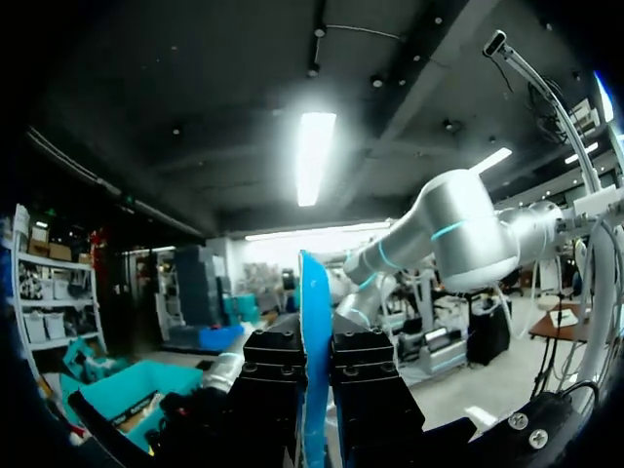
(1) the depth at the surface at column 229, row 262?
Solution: 479.3 centimeters
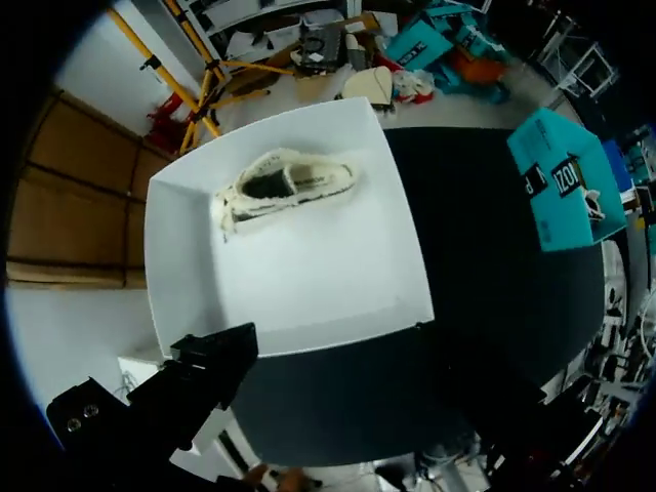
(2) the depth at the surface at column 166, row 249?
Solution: 29.2 centimeters
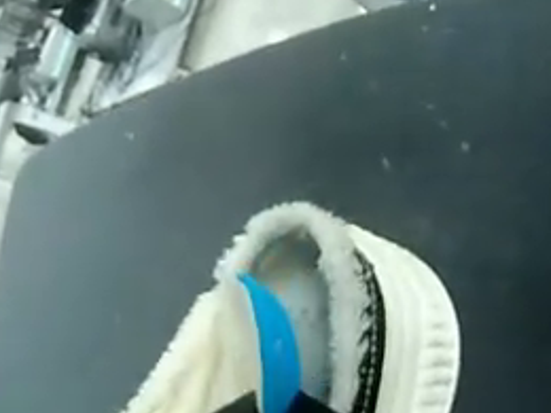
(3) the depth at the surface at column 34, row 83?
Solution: 277.5 centimeters
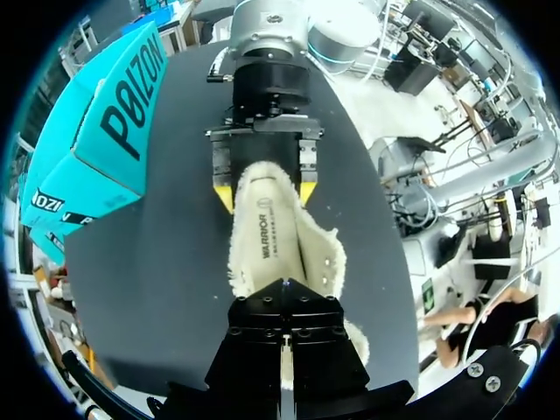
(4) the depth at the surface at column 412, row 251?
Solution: 77.3 centimeters
